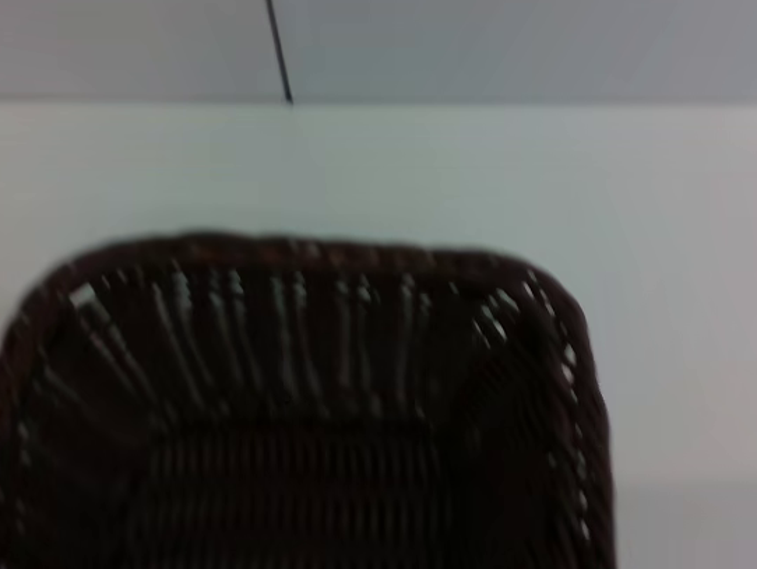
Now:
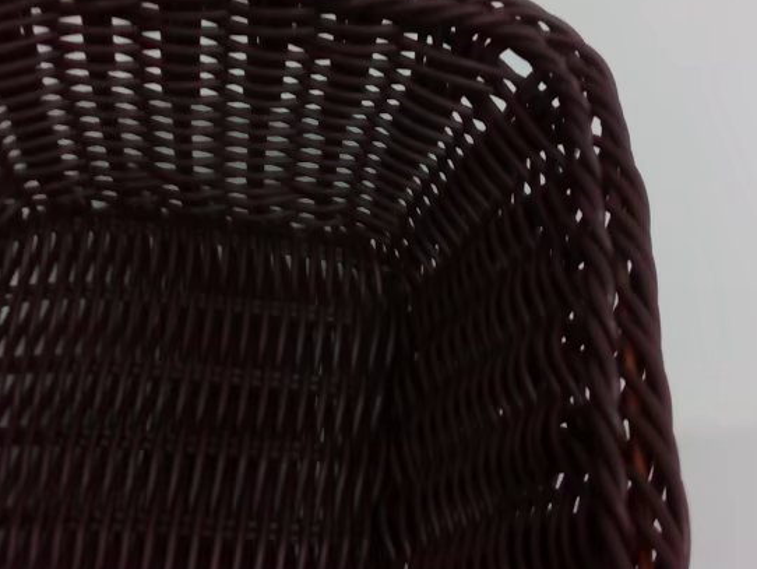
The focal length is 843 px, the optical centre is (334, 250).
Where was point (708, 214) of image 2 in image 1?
[628, 358]
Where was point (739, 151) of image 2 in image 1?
[648, 300]
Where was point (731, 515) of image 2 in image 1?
out of view
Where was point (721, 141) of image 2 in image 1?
[632, 293]
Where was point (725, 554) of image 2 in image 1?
out of view
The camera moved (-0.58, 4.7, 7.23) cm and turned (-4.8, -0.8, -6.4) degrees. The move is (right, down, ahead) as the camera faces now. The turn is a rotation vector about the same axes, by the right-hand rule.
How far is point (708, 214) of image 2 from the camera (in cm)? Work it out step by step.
In image 1: (628, 358)
Lens distortion: small
With the camera's turn undone = (628, 358) rotated by (4.8, 0.8, 6.4) degrees = (629, 320)
Shift in y = 320 - 214 = 106 px
Pixels from centre = 320 - 250 = 70 px
Depth = (focal length × move down - pixels from centre × move ahead) / shift = (843 × 4.7 - 70 × 7.23) / 106 = (3962.1 - 506.1) / 106 = 3456 / 106 = 32.6 cm
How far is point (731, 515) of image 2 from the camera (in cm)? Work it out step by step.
In image 1: out of view, so can't triangulate
Depth by eye ≈ 28.2 cm
